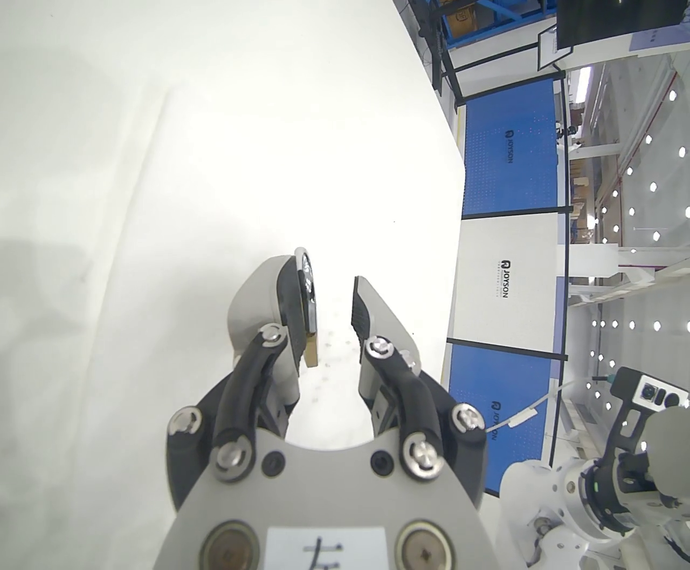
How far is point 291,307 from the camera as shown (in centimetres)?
10.3

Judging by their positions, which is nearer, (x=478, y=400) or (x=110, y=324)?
(x=110, y=324)

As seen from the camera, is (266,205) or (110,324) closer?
(110,324)

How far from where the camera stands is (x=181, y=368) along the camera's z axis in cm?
12.8

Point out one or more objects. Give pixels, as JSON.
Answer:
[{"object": "brass padlock", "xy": [310, 347]}]

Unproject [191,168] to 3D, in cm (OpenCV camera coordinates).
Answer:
(-7.0, -5.7, 12.3)

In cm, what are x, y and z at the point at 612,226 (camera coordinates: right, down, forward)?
(474.9, -100.3, 404.7)

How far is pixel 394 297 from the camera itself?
32.9 centimetres

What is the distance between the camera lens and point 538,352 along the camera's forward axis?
8.679 feet

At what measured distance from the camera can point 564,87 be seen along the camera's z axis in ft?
8.745

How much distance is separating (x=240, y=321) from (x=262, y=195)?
3.69 inches

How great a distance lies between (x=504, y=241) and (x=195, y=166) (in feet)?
11.407

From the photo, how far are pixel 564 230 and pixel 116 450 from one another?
361.7 cm

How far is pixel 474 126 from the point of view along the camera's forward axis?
10.458 feet

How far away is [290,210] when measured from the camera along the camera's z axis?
17.6 centimetres

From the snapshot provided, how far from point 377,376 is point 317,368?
0.143 metres

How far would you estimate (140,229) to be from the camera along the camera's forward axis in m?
0.109

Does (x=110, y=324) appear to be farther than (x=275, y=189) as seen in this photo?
No
